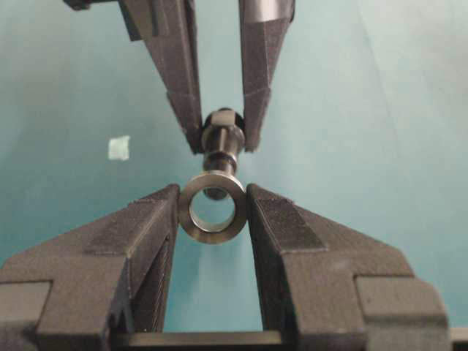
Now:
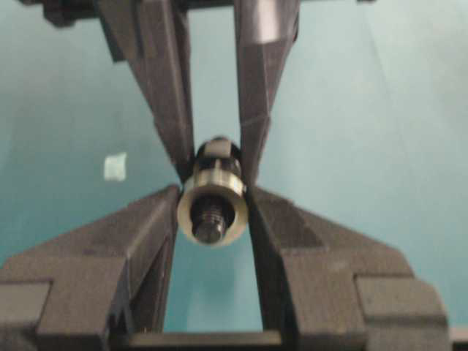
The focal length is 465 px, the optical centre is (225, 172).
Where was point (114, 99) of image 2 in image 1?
[117, 86]
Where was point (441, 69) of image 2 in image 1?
[430, 55]
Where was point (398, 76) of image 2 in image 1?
[389, 62]
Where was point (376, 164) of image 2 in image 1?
[369, 144]
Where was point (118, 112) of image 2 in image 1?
[121, 98]
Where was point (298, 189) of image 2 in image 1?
[294, 168]
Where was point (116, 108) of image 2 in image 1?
[119, 94]
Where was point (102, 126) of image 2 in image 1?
[105, 111]
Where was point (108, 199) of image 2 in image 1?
[113, 179]
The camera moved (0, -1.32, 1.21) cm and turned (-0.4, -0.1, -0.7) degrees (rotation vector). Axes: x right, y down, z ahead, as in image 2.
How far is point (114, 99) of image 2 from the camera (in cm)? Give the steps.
Same point in image 1: (117, 86)
Lens distortion: small
Corrected for the turn = (117, 86) rotated by (0.4, 0.1, 0.7) degrees = (119, 81)
Parallax in y = 81 − 99 = -18 px
Pixels from centre = 81 − 172 = -91 px
Depth = (focal length × move down − pixels from centre × move ahead) ÷ parallax = (465 × (-1.32) − (-91) × 1.21) ÷ (-18) = (-613.8 − (-110.11)) ÷ (-18) = -503.69 ÷ (-18) = 28.0 cm
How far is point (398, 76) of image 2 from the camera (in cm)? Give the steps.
Same point in image 1: (389, 62)
Lens distortion: small
Corrected for the turn = (389, 62) rotated by (0.4, 0.1, 0.7) degrees = (392, 61)
Parallax in y = 61 − 76 = -15 px
Pixels from centre = 61 − 172 = -111 px
Depth = (focal length × move down − pixels from centre × move ahead) ÷ parallax = (465 × (-1.32) − (-111) × 1.21) ÷ (-15) = (-613.8 − (-134.31)) ÷ (-15) = -479.49 ÷ (-15) = 32.0 cm
